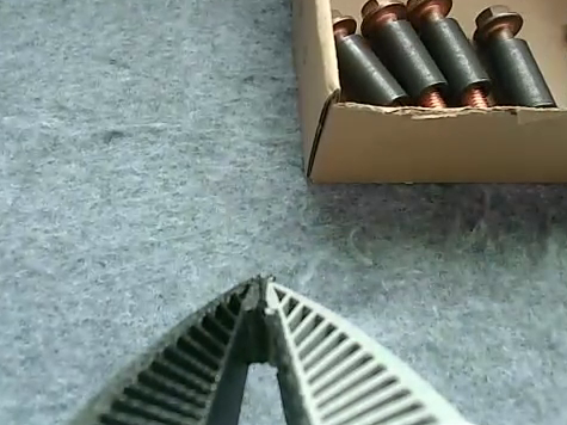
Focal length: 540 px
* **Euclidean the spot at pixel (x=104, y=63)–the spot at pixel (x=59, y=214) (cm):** 6.8
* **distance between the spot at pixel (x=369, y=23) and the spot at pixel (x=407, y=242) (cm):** 9.5
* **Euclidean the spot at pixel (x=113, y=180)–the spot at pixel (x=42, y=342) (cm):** 6.0
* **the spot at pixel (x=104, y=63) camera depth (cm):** 21.9
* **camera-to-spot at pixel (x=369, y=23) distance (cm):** 22.4
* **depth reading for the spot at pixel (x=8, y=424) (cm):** 15.8
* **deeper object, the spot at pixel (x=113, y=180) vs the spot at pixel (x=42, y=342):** spot at pixel (x=113, y=180)
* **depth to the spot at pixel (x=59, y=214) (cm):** 18.9
